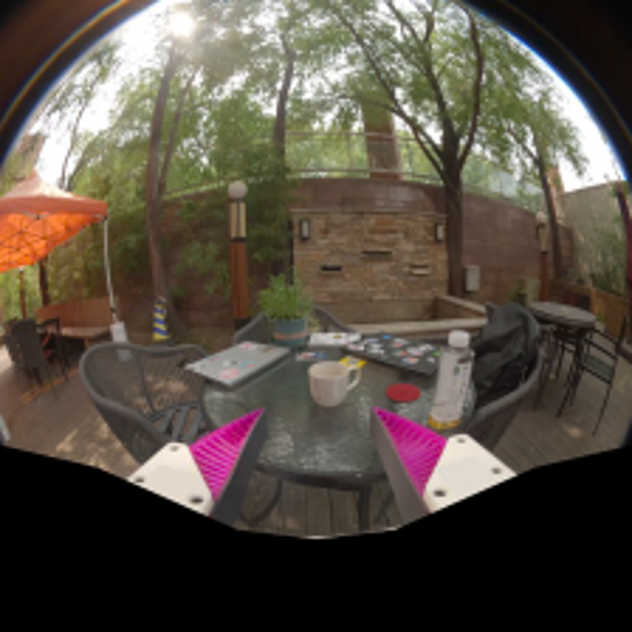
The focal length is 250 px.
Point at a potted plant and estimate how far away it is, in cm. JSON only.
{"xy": [289, 306], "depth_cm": 90.9}
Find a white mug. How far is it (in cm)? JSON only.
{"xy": [331, 385], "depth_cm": 51.0}
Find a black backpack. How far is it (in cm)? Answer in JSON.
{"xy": [509, 345], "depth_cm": 63.3}
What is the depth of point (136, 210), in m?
2.48
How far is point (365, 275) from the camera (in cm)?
356.8
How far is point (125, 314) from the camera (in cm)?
292.0
